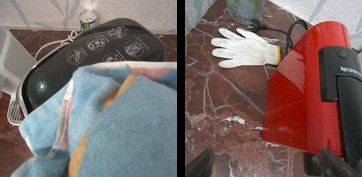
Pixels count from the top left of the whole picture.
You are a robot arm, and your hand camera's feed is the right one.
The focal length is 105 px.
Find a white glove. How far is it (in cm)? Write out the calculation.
Location: (245, 50)
Edge pixels: (216, 48), (274, 45)
Span in the image = sqrt((274 - 216)^2 + (48 - 45)^2) = 58 px
Real span: about 18.5 cm
Depth = focal length * real span / span in the image = 105 * 18.5 / 58 = 33.5 cm
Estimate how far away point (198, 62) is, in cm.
28.3
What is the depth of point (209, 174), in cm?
9.0
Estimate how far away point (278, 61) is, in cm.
34.6
